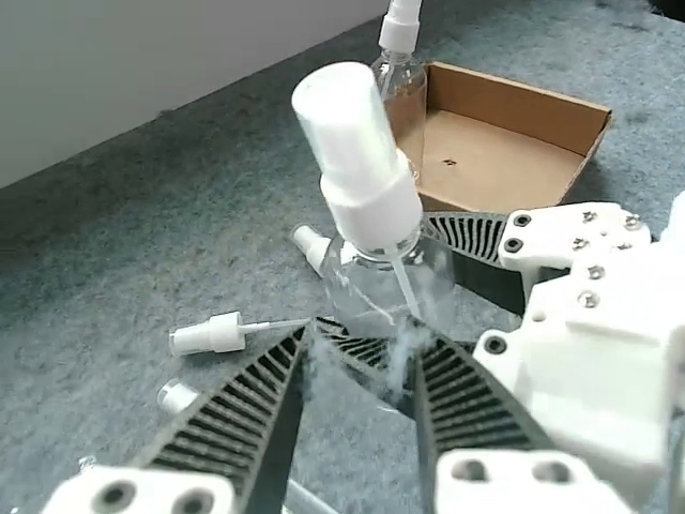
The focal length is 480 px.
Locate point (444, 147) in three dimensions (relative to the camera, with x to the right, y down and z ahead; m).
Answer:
(0.086, -0.092, 0.407)

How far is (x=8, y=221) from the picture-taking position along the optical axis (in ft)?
1.267

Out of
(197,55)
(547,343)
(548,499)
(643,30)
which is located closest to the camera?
(548,499)

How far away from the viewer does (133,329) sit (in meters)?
0.311

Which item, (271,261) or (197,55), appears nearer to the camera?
(271,261)

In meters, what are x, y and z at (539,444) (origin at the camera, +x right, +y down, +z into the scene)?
(0.034, 0.033, 0.084)

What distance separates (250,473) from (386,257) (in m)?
0.068

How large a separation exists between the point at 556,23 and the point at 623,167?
0.251 meters

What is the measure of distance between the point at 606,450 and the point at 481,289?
0.072m

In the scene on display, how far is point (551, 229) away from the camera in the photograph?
141mm

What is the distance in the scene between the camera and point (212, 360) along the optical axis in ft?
0.957

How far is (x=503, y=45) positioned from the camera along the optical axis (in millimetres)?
514

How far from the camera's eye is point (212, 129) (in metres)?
0.449

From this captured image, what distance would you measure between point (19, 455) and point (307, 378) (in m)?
0.235

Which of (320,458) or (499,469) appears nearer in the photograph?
(499,469)

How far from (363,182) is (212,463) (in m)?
0.066

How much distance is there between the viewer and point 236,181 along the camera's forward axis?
15.74 inches

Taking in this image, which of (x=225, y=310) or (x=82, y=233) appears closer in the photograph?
(x=225, y=310)

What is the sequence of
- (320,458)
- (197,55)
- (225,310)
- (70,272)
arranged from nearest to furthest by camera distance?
1. (320,458)
2. (225,310)
3. (70,272)
4. (197,55)

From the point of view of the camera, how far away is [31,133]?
1.337 ft

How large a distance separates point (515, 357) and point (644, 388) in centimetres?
2.6

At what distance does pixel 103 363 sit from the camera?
11.66 inches

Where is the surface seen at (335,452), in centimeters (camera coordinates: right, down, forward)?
(-0.3, 10.2, 25.2)
